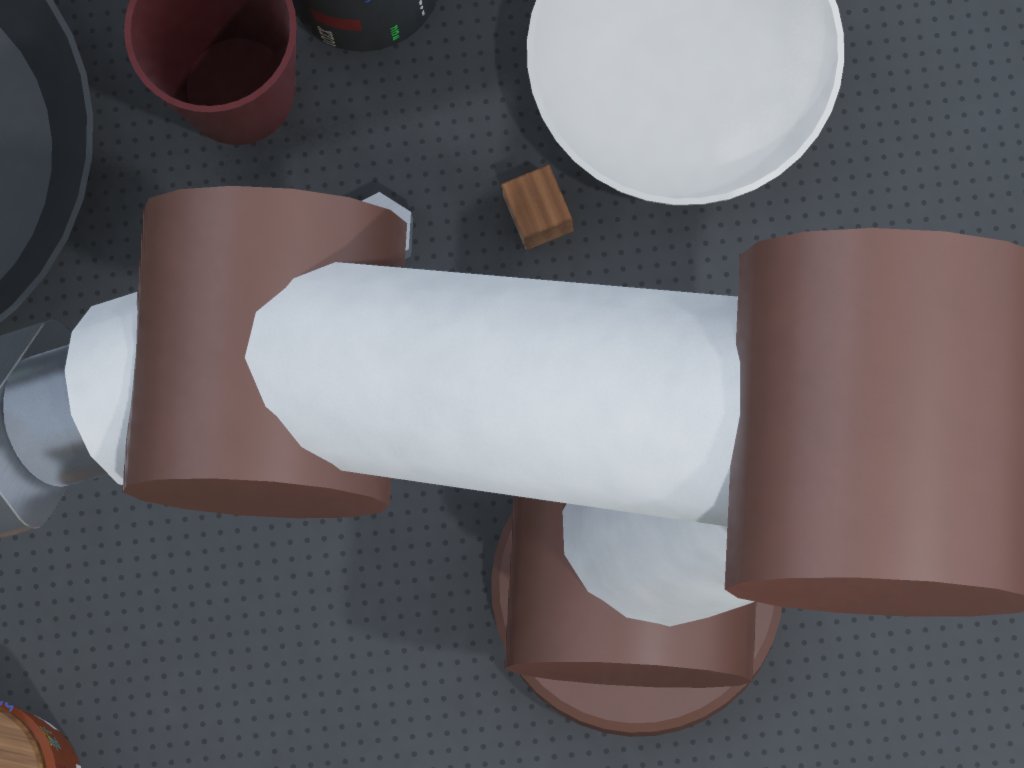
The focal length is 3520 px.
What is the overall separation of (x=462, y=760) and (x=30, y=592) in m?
0.23

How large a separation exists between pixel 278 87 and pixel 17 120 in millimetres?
165

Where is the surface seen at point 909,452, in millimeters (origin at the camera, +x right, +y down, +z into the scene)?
(127, 22, 1126)

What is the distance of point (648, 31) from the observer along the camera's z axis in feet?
5.70

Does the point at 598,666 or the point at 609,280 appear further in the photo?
the point at 609,280

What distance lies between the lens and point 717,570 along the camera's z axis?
1302mm

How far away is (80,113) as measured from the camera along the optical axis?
5.600 feet

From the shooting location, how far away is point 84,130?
1701 millimetres

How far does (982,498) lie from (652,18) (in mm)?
651

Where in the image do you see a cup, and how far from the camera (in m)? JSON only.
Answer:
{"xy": [217, 62], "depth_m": 1.744}

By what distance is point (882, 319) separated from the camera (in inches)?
44.64

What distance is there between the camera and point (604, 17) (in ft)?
5.70

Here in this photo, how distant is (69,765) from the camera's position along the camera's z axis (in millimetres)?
1648

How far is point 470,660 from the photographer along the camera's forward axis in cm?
169.2

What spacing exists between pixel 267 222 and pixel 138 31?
0.33 meters

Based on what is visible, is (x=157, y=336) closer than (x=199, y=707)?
Yes

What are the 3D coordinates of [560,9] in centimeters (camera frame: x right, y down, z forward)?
(2.4, -18.3, 172.0)
